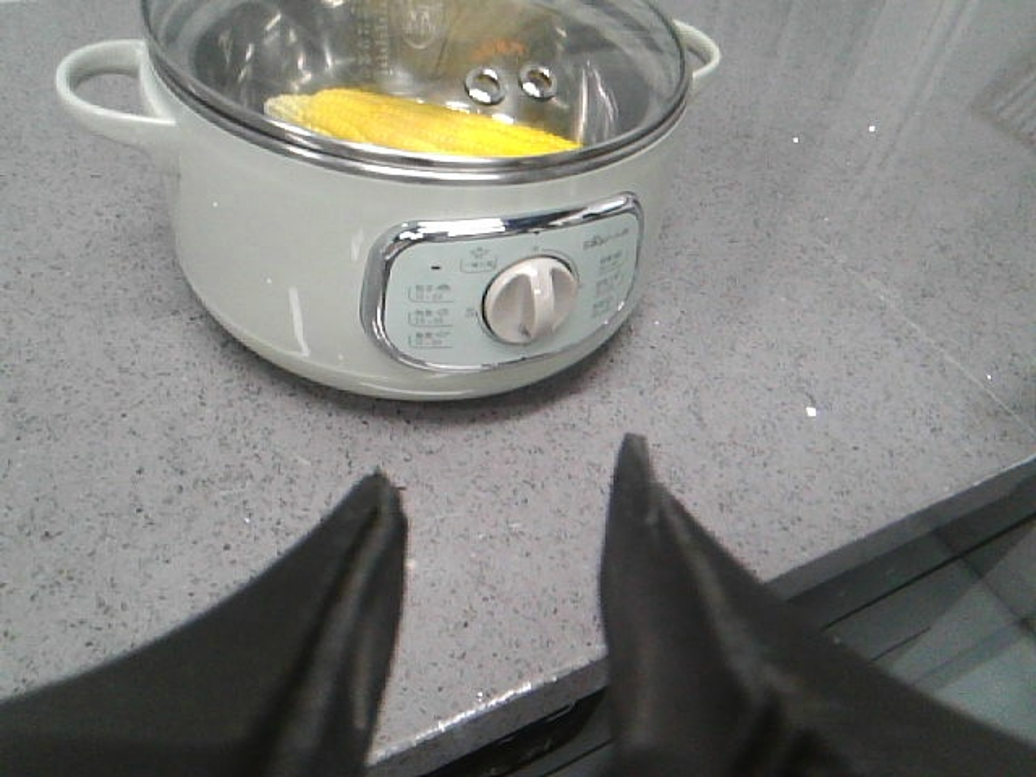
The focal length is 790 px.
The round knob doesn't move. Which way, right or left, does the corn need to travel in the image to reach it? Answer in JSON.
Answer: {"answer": "right"}
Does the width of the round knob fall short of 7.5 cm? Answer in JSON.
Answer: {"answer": true}
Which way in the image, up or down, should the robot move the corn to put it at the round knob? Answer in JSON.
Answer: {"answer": "down"}
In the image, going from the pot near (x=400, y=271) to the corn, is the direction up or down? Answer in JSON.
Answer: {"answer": "up"}
